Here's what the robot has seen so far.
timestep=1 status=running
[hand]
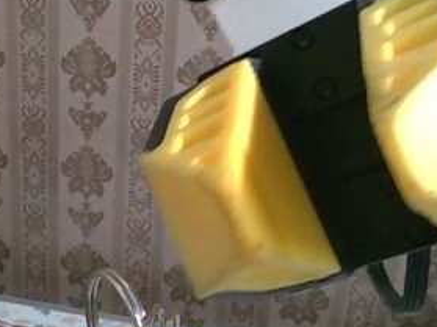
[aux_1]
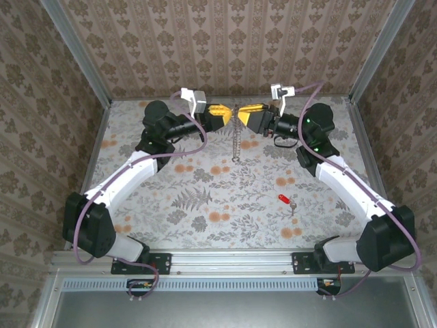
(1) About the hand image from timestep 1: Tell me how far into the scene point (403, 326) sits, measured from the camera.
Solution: Its depth is about 78.8 centimeters.
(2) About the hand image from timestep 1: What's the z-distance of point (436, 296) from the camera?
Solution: The camera is 77.0 centimeters from point (436, 296).
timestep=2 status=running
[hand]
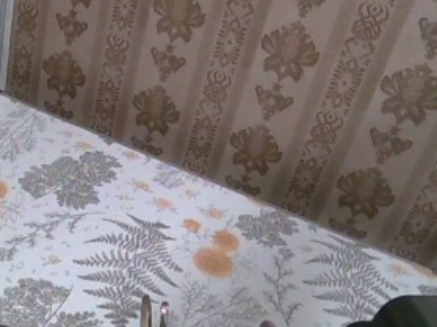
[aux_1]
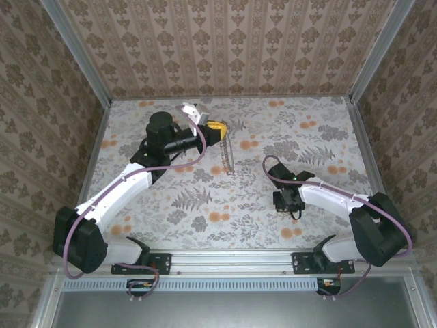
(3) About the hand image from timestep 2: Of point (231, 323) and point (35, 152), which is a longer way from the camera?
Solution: I'd go with point (35, 152).
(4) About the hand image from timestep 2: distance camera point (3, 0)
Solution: Point (3, 0) sits about 78.5 centimeters away.
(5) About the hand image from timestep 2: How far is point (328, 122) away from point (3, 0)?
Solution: Around 45.1 centimeters, point to point.
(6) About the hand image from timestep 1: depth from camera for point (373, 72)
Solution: Approximately 10.9 centimeters.
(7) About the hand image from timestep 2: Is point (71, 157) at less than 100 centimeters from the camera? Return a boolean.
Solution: True
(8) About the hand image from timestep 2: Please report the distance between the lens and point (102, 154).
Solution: About 72.5 centimeters from the camera.
